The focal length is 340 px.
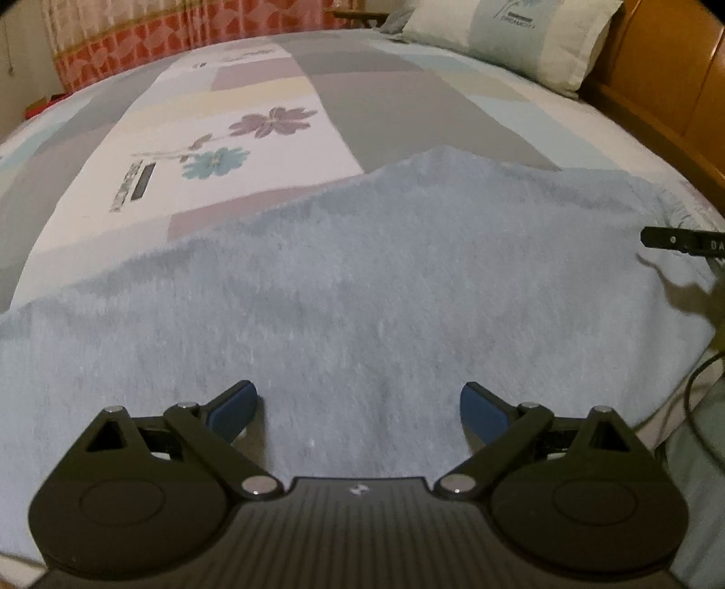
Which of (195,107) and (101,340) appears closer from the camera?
(101,340)

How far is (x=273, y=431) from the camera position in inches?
5.60

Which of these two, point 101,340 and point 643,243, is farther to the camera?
point 643,243

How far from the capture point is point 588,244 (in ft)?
0.756

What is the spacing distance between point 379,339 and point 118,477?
14.0 cm

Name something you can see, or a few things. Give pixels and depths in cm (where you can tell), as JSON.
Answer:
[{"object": "wooden headboard", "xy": [680, 68]}, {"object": "dark cable", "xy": [688, 403]}, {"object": "fluffy light-blue garment", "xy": [363, 281], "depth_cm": 19.7}]

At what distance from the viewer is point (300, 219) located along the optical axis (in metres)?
0.227

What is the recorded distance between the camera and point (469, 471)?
0.064 metres

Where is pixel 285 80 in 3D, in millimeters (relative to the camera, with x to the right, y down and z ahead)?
(-125, -384, 472)

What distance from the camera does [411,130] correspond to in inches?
13.61

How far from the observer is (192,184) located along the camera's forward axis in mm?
273

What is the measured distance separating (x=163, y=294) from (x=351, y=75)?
0.508 meters

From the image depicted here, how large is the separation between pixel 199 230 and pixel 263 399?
0.491 ft

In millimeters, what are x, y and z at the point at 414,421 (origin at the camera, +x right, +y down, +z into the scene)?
(26, 53, 148)

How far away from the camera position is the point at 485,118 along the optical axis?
39.7 centimetres

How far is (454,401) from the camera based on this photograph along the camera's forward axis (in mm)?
155

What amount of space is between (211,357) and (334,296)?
0.247 feet

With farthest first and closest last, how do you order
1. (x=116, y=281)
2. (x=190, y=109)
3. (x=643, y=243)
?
(x=190, y=109) > (x=643, y=243) > (x=116, y=281)
